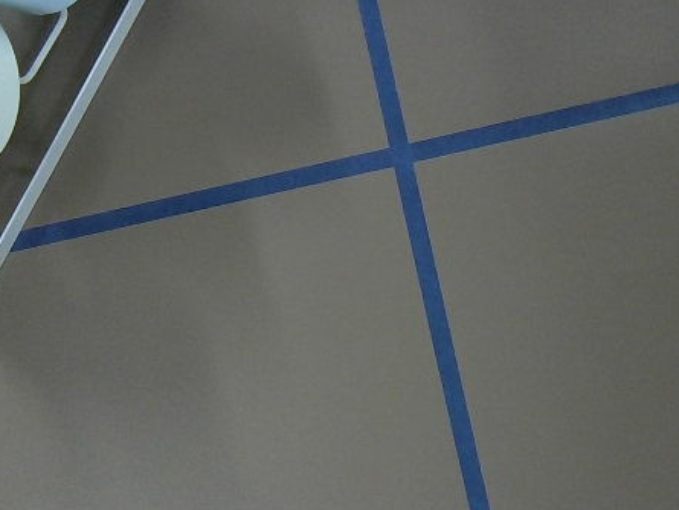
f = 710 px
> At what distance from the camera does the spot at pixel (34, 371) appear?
14.3 in
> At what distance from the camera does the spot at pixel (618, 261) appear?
14.3 in
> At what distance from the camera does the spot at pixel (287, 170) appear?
14.4 in
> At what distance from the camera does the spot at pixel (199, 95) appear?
14.4 in
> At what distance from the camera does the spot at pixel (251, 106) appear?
14.4 in
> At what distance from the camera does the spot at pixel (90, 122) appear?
14.4 in
